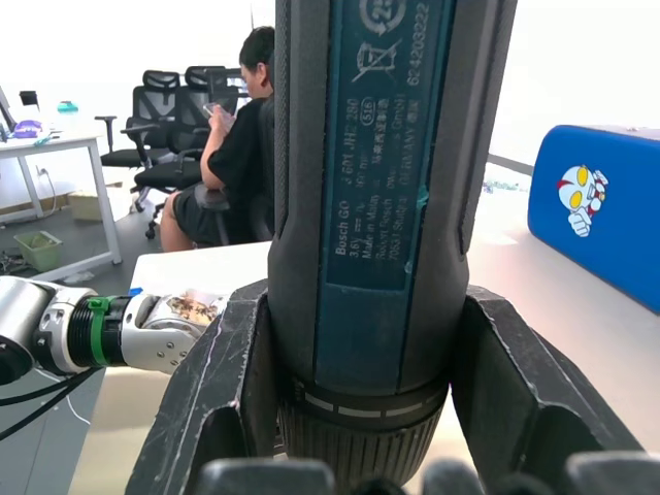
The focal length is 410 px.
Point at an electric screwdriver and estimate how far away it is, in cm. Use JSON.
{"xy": [388, 85], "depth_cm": 5.6}
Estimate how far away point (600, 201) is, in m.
0.543
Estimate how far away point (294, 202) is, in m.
0.063
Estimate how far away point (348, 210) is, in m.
0.060
